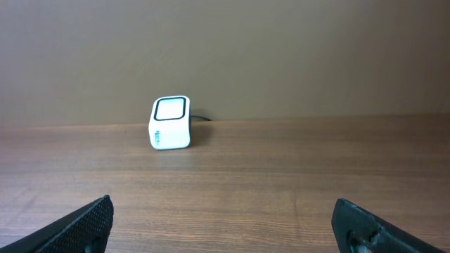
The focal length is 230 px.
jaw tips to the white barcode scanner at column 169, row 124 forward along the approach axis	0.387 m
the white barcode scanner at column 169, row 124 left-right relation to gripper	Left
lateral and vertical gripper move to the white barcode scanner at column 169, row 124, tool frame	Left 0.120 m and down 0.134 m
